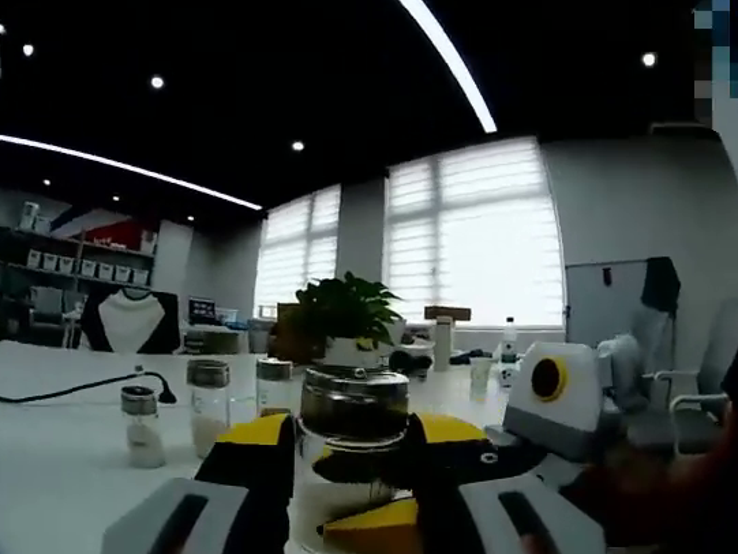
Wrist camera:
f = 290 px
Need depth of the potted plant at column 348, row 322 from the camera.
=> ~0.99 meters
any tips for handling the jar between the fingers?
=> Grip gently, keep it upright; it's glass
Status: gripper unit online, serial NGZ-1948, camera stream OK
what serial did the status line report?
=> The reported serial is NGZ-1948.
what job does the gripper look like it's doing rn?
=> Gripping a glass jar
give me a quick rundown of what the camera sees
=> A gripper with black and yellow fingers holds a metal-lidded glass jar over a white table, with smaller jars, a leafy plant and bright windows behind it in an office-like room.
